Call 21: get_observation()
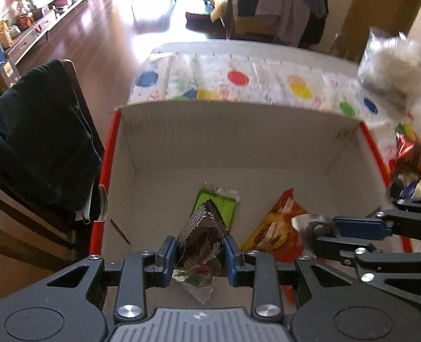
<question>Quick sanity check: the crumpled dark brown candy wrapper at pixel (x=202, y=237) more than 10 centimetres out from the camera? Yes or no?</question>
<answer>Yes</answer>
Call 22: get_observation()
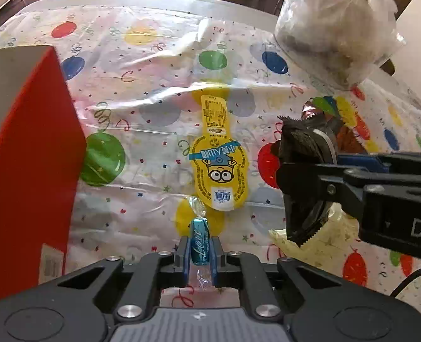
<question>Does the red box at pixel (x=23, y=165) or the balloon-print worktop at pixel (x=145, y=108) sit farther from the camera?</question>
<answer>The balloon-print worktop</answer>
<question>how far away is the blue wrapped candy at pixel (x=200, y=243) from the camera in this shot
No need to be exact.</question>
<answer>About 13 centimetres</answer>
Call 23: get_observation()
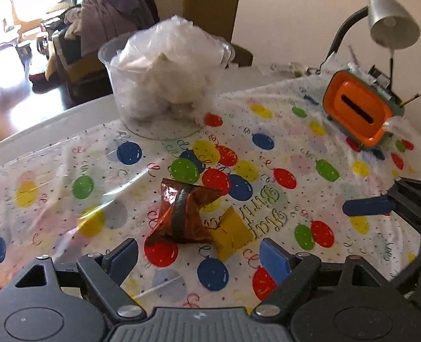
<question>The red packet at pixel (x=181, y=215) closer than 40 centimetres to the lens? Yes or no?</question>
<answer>Yes</answer>
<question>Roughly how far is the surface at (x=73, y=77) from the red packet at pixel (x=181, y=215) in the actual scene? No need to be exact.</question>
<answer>About 181 centimetres</answer>
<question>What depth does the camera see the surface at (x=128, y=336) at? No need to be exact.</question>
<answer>About 4 centimetres</answer>
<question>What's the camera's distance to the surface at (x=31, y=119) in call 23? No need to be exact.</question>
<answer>About 151 centimetres</answer>
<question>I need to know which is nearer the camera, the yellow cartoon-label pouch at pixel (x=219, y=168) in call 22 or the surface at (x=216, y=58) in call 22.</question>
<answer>The yellow cartoon-label pouch at pixel (x=219, y=168) in call 22</answer>
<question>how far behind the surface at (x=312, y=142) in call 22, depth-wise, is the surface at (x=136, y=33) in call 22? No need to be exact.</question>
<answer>About 16 centimetres</answer>
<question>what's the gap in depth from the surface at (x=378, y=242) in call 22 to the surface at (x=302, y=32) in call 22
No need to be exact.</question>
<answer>About 24 centimetres</answer>
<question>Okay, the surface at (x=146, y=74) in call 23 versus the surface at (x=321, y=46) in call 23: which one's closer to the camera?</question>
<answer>The surface at (x=146, y=74) in call 23</answer>
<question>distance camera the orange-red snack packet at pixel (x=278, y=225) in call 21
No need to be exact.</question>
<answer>About 23 centimetres</answer>
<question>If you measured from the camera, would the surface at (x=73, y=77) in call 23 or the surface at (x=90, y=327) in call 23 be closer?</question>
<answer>The surface at (x=90, y=327) in call 23</answer>
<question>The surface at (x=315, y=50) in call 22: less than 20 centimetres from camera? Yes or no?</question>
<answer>No</answer>
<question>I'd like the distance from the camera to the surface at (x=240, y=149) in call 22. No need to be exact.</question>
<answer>About 21 centimetres</answer>
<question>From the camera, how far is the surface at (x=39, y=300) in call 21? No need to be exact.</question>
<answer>About 5 centimetres</answer>
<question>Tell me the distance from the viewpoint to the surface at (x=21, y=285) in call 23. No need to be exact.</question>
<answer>About 6 centimetres</answer>
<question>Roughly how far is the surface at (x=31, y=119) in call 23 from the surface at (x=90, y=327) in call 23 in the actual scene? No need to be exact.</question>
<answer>About 212 centimetres</answer>
